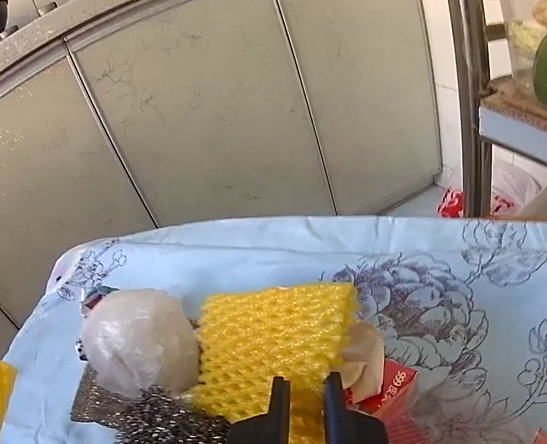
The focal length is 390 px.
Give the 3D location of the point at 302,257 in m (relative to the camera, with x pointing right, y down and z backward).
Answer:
(0.020, 0.025, -0.273)

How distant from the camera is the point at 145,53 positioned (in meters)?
0.636

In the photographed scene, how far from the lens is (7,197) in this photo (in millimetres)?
615

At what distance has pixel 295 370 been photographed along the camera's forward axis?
127mm

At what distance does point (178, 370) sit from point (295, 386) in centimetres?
6.4

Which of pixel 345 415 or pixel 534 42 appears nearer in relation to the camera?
pixel 345 415

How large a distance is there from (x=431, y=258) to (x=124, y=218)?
2.143 ft

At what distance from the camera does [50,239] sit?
0.687m

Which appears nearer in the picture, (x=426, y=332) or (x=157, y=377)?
(x=157, y=377)

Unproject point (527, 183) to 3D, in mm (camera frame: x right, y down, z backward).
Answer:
(565, -109, -748)

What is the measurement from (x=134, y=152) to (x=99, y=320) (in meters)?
0.591

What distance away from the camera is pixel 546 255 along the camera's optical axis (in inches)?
7.58

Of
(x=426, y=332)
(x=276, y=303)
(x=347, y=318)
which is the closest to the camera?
(x=347, y=318)

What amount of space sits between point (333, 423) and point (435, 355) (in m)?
0.129

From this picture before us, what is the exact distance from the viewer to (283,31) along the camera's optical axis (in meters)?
0.725

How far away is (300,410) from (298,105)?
2.498 feet

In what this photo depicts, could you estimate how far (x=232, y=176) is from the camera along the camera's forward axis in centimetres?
81.6

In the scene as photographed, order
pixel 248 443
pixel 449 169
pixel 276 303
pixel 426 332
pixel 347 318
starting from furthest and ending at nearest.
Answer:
pixel 449 169, pixel 426 332, pixel 276 303, pixel 347 318, pixel 248 443

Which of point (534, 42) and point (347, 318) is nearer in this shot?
point (347, 318)

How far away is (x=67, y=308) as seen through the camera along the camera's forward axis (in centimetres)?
33.1

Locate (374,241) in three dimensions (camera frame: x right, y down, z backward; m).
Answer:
(0.069, 0.012, -0.259)

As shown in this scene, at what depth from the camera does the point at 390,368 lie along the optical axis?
168 mm

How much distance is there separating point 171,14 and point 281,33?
0.728 feet
